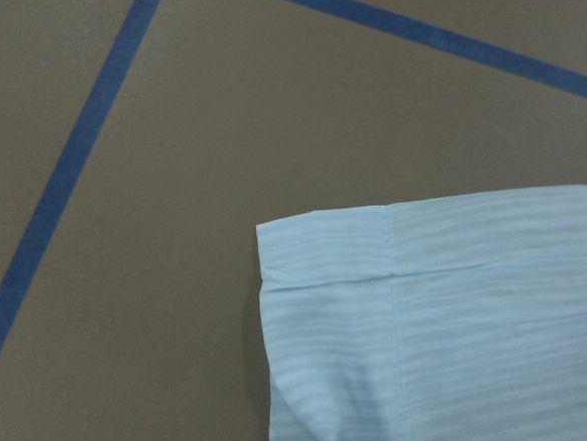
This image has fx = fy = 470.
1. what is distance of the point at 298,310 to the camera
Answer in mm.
166
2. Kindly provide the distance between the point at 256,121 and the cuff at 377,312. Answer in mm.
86
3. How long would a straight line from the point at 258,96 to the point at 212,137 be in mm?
25
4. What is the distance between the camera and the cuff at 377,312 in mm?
168
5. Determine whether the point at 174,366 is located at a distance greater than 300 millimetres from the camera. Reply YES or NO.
NO.
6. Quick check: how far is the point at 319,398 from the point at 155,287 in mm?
69
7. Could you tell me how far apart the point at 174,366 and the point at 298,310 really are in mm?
47
